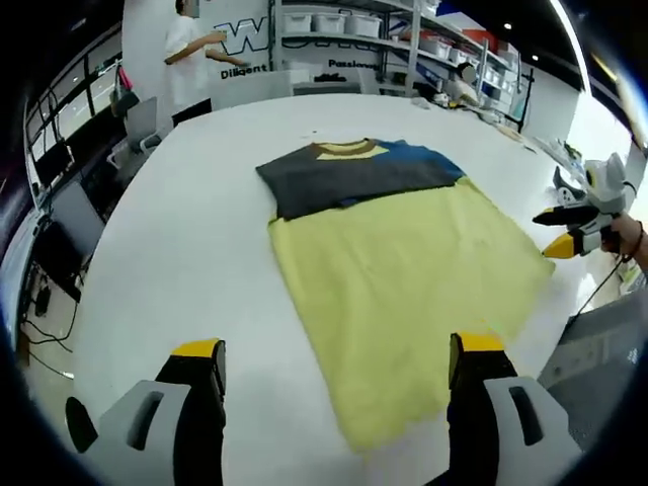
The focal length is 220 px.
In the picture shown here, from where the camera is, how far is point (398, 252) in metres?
0.216

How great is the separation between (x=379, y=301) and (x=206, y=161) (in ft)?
1.368

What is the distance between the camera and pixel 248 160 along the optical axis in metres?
0.359

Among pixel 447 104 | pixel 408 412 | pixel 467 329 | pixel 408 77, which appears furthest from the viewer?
pixel 408 77

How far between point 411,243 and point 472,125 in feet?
3.294

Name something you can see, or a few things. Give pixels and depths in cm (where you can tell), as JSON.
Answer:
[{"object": "white bench", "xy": [192, 233], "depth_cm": 23.3}, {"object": "garment", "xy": [395, 264], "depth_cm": 20.6}, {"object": "person", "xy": [192, 56]}]

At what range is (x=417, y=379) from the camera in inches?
5.21

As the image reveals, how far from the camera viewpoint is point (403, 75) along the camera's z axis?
7.380 ft

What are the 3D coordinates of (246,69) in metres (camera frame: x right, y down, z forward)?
(-0.929, -1.965, 1.697)

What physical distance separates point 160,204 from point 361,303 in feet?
1.148

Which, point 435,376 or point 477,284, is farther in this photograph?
point 477,284

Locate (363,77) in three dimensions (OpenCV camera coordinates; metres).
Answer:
(0.324, -1.523, 1.524)

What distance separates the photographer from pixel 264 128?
49.3 centimetres

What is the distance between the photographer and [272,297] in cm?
18.2

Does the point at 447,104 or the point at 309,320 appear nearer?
the point at 309,320

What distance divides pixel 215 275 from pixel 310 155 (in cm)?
26.3

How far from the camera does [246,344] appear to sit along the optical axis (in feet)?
0.497

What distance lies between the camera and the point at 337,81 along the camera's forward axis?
171.2 centimetres
